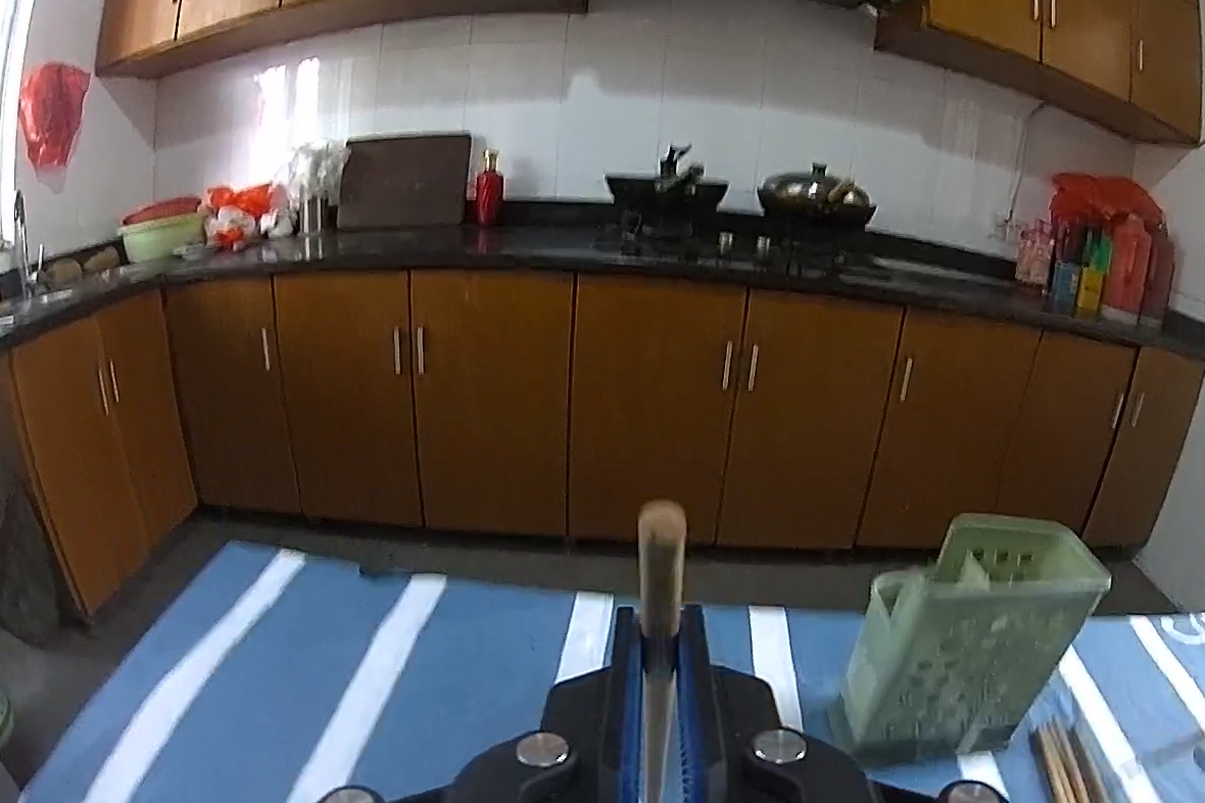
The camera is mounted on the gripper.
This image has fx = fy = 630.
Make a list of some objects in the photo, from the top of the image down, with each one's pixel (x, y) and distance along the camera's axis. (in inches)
dark cutting board: [414, 180]; 65.1 in
red bottle: [489, 182]; 65.1 in
black wok: [647, 196]; 56.3 in
red plastic bag: [1076, 198]; 63.5 in
red plastic bag: [257, 200]; 62.7 in
black wok: [800, 215]; 58.2 in
red bottle: [1162, 258]; 58.0 in
red bottle: [1126, 283]; 59.0 in
green plastic basket: [951, 655]; 11.8 in

